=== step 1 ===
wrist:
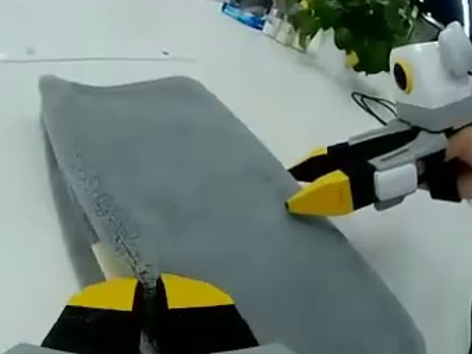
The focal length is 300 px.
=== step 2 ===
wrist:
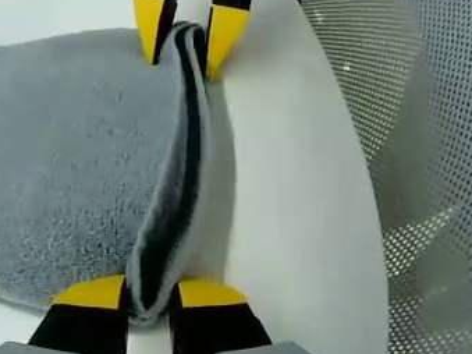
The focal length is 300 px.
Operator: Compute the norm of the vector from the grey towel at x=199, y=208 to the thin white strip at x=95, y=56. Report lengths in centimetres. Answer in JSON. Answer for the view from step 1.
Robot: {"answer_cm": 27.9}
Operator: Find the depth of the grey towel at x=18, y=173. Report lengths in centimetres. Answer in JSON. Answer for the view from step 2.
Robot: {"answer_cm": 12.6}
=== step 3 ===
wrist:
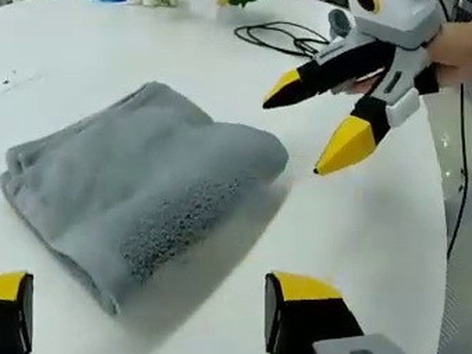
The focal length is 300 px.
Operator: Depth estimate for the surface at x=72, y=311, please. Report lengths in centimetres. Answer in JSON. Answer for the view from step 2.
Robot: {"answer_cm": 7.4}
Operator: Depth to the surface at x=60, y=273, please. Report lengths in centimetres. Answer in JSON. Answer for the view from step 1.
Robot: {"answer_cm": 13.5}
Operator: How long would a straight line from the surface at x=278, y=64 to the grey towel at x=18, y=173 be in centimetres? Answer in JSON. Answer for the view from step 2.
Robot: {"answer_cm": 17.5}
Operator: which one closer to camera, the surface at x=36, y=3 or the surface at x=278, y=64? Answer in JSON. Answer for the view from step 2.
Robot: {"answer": "surface at x=278, y=64"}
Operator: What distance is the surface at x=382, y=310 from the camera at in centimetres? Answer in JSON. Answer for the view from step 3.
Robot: {"answer_cm": 20.7}
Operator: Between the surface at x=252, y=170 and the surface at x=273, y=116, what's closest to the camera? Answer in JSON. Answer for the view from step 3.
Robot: {"answer": "surface at x=252, y=170"}
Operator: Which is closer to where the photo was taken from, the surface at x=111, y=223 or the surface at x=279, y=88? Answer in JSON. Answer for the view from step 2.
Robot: {"answer": "surface at x=111, y=223"}
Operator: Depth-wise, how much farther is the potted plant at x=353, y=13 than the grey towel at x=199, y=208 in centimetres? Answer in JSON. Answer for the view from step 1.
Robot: {"answer_cm": 42.9}
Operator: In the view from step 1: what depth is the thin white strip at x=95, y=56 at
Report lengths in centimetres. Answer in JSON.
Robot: {"answer_cm": 32.7}
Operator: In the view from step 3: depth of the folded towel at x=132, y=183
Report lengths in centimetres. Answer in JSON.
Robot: {"answer_cm": 19.7}
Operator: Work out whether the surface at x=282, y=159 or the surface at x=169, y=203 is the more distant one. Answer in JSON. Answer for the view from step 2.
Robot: {"answer": "surface at x=282, y=159"}
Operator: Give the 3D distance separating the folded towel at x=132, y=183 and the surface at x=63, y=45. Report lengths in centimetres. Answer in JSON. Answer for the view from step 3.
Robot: {"answer_cm": 39.4}
